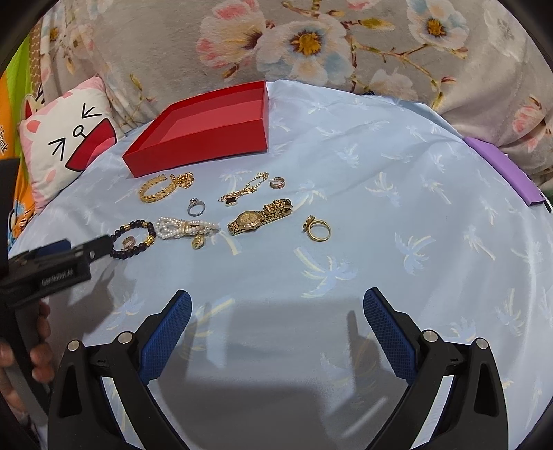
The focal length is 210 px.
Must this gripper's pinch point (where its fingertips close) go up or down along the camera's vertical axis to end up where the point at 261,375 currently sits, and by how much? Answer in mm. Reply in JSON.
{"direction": "down", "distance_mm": 48}

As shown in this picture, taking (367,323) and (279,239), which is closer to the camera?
(367,323)

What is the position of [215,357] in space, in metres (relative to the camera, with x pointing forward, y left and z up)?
(0.116, 0.039, -0.079)

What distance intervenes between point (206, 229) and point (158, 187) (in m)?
0.142

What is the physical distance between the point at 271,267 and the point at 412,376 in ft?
0.408

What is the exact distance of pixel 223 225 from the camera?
19.9cm

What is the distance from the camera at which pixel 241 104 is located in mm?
425

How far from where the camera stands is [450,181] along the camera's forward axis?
0.226m

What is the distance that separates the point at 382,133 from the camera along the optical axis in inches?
11.60

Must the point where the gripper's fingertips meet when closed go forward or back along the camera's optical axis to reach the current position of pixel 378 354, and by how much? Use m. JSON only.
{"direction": "back", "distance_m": 0.022}

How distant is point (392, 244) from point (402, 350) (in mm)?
119

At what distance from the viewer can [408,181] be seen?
22.0cm

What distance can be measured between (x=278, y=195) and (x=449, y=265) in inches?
7.25

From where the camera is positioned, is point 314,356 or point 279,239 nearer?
point 314,356

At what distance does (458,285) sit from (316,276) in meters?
0.126

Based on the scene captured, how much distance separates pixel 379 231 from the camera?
176mm

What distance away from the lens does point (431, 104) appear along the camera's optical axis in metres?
0.358

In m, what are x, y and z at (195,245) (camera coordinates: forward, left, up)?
(0.182, 0.074, -0.011)

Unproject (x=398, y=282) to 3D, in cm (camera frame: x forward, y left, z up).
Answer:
(14.1, -9.1, -3.8)

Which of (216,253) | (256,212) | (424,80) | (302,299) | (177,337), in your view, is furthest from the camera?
(424,80)

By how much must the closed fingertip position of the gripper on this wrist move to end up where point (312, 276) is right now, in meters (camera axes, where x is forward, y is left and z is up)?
(0.024, -0.024, 0.004)

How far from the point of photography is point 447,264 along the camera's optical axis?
0.143m

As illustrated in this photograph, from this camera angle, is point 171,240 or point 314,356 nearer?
point 314,356

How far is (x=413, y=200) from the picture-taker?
0.200 meters

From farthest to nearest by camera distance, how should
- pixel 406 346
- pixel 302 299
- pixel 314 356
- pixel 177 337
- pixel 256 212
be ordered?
pixel 256 212 → pixel 302 299 → pixel 314 356 → pixel 177 337 → pixel 406 346

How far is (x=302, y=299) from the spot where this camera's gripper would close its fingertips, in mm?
22

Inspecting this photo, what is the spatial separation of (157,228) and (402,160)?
1.057 ft
